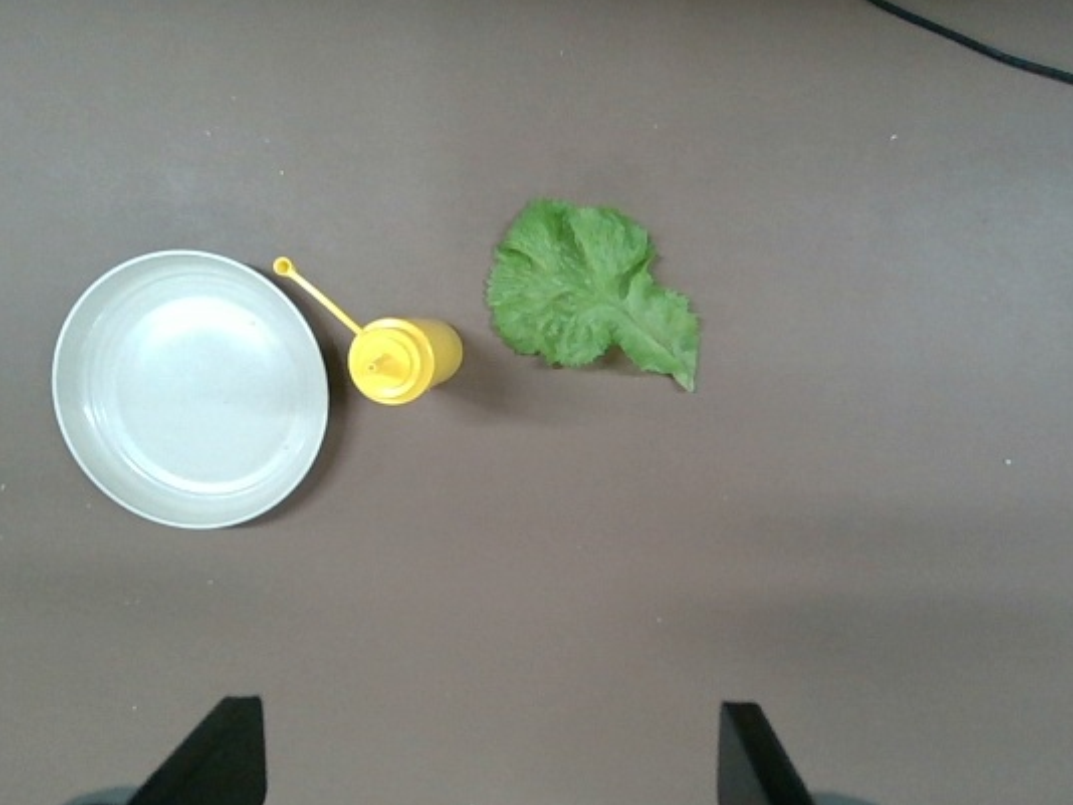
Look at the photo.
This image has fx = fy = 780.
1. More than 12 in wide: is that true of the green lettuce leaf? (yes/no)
no
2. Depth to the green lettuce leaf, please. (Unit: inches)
Close to 21.6 in.
